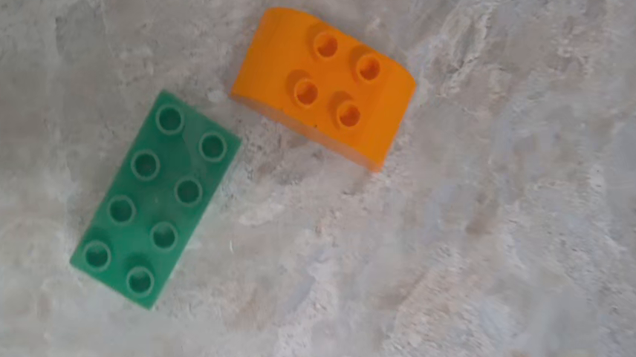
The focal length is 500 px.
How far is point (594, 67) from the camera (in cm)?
18.9
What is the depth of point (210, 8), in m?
0.174
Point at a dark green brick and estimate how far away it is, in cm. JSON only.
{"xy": [183, 148], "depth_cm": 16.6}
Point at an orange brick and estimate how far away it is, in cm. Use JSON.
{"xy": [312, 80], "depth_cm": 16.6}
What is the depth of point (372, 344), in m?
0.191
